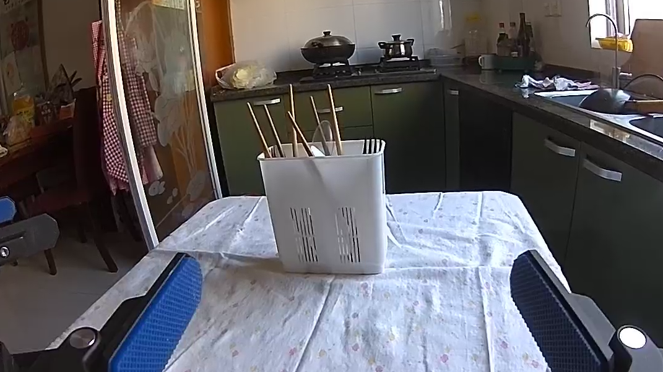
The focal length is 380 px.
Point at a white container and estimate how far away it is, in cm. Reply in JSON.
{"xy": [325, 201], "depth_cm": 44.0}
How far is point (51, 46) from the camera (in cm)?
239.6
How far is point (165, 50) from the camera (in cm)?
153.9
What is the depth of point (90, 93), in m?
1.515
